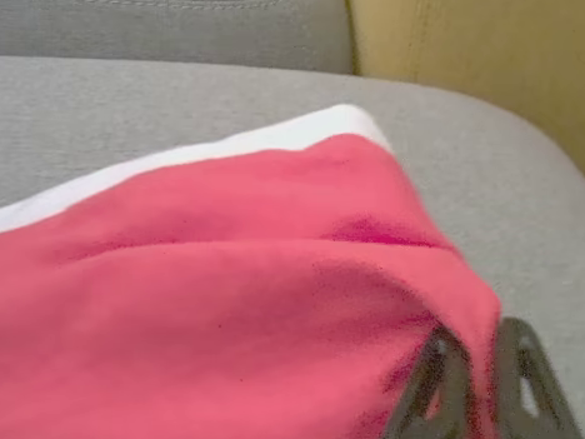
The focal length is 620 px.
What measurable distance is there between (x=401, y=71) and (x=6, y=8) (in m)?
0.237

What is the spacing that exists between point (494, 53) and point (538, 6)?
4.1 cm

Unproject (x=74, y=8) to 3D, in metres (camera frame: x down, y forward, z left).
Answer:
(-0.124, 0.429, 0.124)

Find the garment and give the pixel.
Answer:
(86, 392)

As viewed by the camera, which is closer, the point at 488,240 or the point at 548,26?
the point at 488,240

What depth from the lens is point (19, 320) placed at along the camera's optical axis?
0.499ft

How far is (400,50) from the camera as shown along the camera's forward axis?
1.443ft

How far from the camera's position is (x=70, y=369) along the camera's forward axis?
0.145 metres

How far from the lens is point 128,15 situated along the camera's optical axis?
17.03 inches

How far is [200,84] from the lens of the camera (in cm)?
33.5

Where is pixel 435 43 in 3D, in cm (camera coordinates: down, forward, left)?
(-11.8, 41.7, -9.4)

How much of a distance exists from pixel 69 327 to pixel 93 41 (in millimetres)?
321

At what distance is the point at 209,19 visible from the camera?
0.442 meters

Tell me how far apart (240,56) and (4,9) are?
0.132 m

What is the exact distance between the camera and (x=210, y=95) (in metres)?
0.326

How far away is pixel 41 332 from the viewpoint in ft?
0.492
